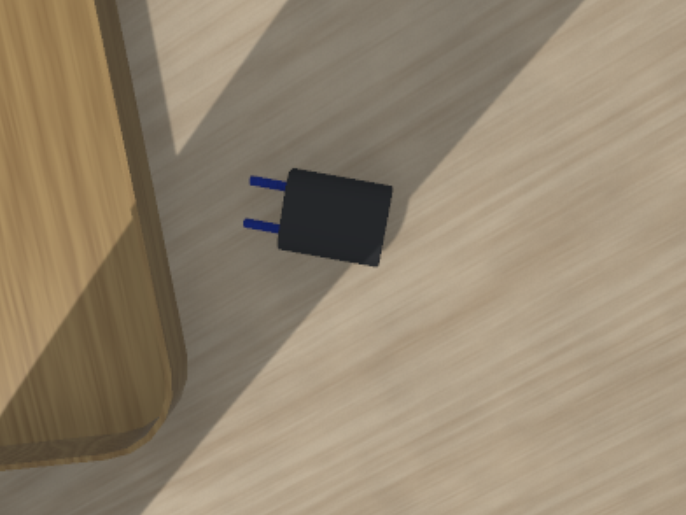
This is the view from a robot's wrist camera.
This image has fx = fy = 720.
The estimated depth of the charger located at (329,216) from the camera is 30.5 cm.
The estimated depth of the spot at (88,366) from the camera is 34.9 cm.
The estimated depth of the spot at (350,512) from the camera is 35.9 cm.
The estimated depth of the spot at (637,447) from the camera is 34.2 cm.
